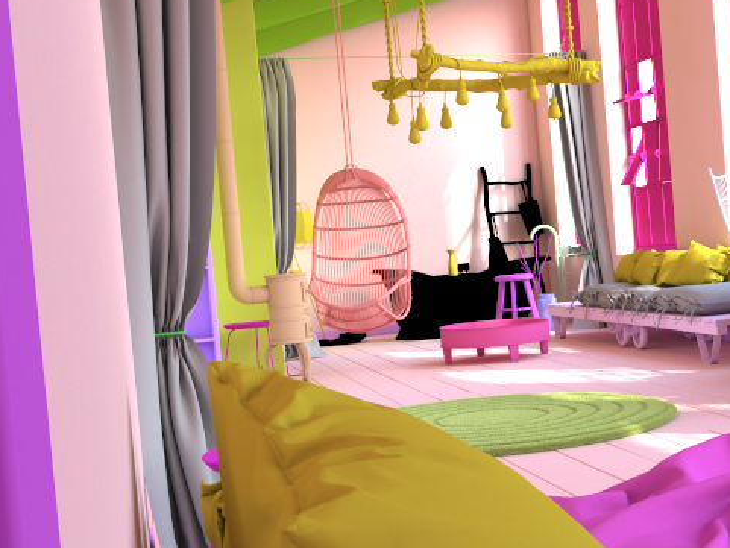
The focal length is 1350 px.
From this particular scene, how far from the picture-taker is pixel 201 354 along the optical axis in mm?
4400

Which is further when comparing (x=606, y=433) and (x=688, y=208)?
(x=688, y=208)

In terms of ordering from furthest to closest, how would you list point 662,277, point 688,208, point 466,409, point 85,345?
point 688,208, point 662,277, point 466,409, point 85,345

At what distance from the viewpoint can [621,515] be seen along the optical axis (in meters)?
2.51

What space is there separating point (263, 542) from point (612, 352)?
29.8ft

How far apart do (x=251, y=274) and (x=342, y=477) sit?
991 centimetres

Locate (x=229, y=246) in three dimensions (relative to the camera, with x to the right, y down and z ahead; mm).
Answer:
(-944, -193, 9718)

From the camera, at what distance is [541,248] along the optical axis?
1497 centimetres

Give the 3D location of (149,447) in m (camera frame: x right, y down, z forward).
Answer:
(-0.64, 0.52, 4.16)

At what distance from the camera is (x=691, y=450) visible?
2948mm

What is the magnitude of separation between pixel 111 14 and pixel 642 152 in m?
8.73

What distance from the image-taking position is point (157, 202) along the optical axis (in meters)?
4.38

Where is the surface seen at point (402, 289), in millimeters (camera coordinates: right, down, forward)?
(312, 123, 10979)

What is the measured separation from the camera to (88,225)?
882mm

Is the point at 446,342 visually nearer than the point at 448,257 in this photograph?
Yes

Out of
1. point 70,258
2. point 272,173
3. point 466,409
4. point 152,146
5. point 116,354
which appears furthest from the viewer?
point 272,173

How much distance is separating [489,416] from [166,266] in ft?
9.56

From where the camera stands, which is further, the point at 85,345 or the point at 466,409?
the point at 466,409

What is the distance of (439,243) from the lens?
14779 millimetres

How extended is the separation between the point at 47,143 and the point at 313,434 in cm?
116

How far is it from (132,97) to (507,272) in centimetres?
945

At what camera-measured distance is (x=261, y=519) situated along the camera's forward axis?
1.45m

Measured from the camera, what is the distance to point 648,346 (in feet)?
34.5
